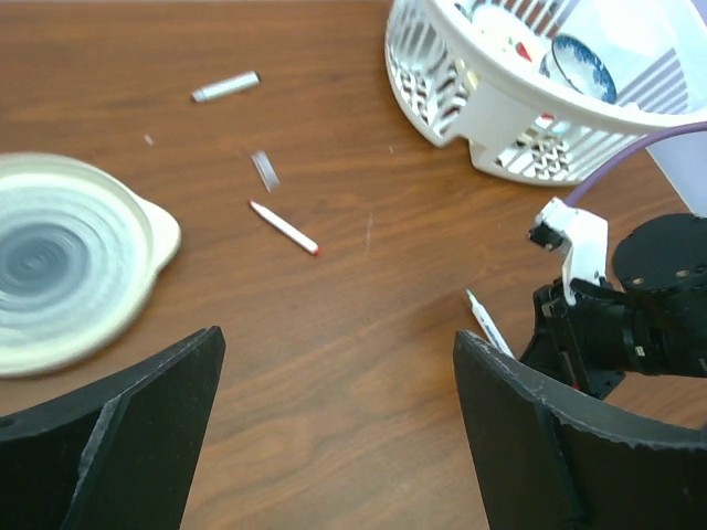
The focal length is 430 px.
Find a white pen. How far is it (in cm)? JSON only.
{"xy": [261, 210], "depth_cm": 43.0}
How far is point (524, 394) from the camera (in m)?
0.09
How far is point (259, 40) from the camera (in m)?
0.53
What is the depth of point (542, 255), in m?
0.52
